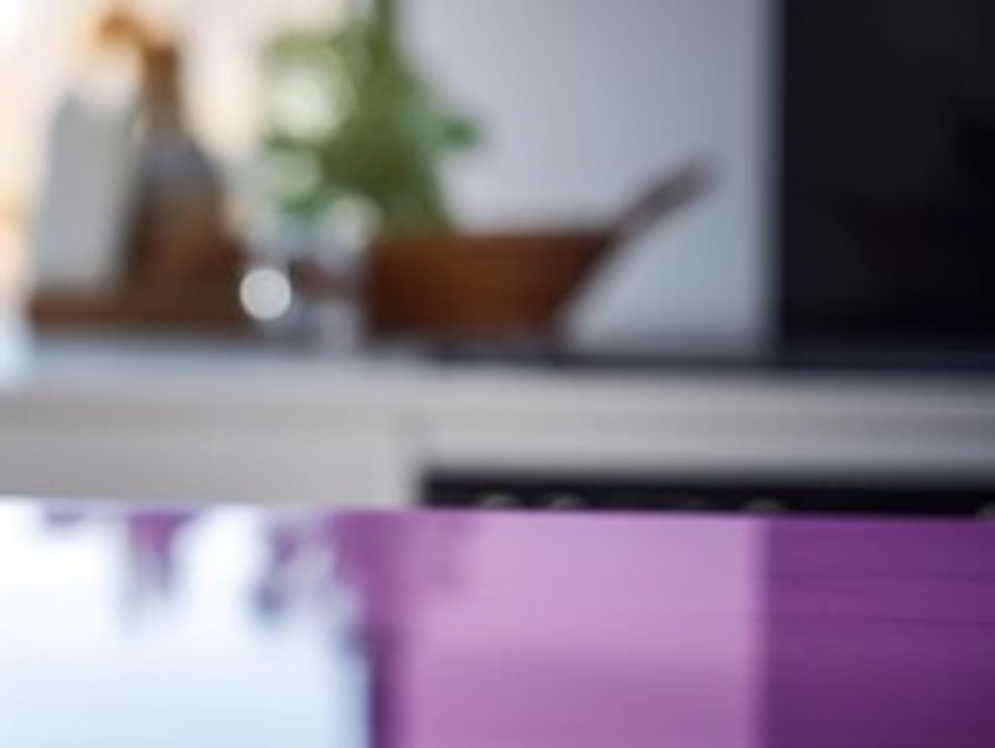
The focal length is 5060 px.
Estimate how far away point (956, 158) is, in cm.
429.8
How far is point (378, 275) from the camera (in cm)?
407.5
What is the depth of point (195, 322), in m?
4.18
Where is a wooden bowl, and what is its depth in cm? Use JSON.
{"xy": [505, 272], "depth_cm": 398.4}
